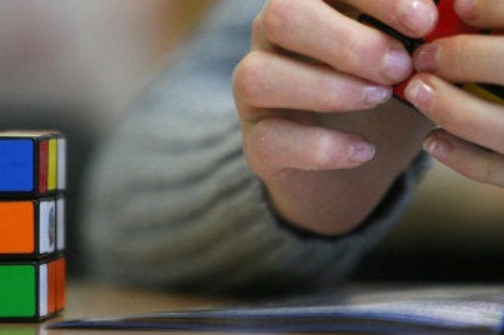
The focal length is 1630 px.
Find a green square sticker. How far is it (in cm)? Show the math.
Location: (9, 291)
Opposite edges: (9, 264), (11, 316)
Apparent size = sqrt((11 - 9)^2 + (316 - 264)^2) = 52 px
True size: about 1.5 cm
Depth = focal length * true size / apparent size = 1630 * 1.5 / 52 = 47.0 cm
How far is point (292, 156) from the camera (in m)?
0.492
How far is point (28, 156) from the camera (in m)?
0.474
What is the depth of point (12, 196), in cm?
47.3
